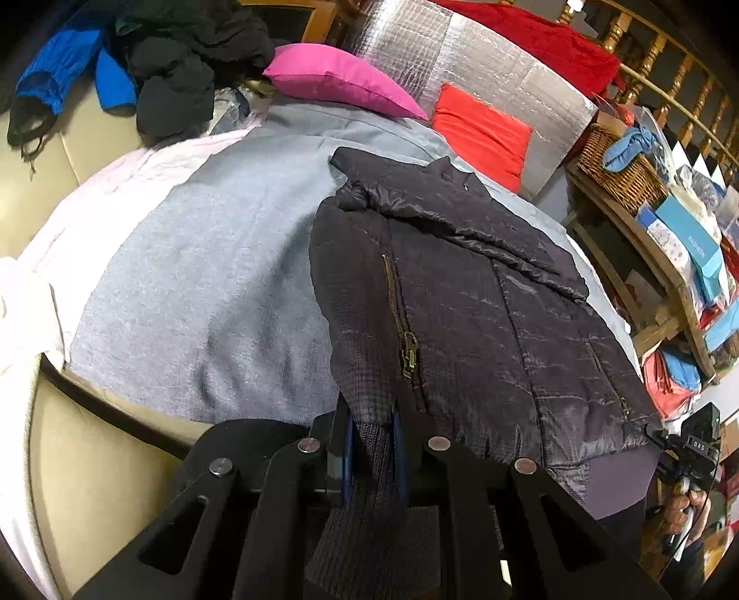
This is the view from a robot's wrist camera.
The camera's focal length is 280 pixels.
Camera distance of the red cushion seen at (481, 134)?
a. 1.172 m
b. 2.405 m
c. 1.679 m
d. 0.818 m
d
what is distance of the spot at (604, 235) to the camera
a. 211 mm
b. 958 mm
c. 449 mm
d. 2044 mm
b
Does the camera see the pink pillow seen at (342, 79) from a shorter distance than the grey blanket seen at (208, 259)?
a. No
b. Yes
a
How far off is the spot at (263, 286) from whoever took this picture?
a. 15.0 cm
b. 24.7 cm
b
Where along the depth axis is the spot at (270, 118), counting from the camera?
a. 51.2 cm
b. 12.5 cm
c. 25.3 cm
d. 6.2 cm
a
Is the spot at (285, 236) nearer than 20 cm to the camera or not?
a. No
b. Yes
a
